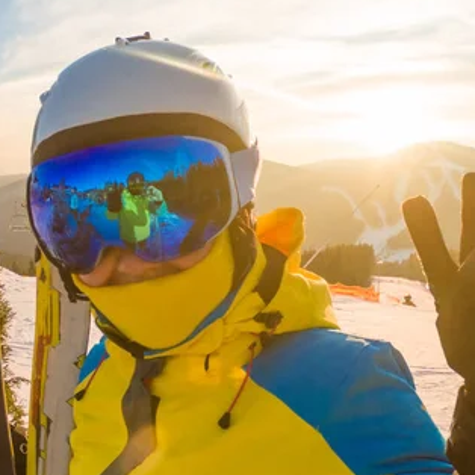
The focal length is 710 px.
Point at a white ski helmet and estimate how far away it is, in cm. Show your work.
Position in the image: (147, 103)
Endpoints: (44, 94), (247, 115)
Apparent span = √((247 - 44)² + (115 - 94)²) = 204 px
Actual span ≈ 23.4 cm
Distance = focal length · actual span / apparent span = 710 · 23.4 / 204 = 81.4 cm
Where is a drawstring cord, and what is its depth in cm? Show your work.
Position in the image: (248, 368)
Endpoints: (220, 427), (274, 310)
Apparent span = √((274 - 220)² + (427 - 310)²) = 129 px
Actual span ≈ 13.7 cm
Distance = focal length · actual span / apparent span = 710 · 13.7 / 129 = 75.4 cm
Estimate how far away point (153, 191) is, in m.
0.779
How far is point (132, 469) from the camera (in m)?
0.775
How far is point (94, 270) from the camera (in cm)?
80.0
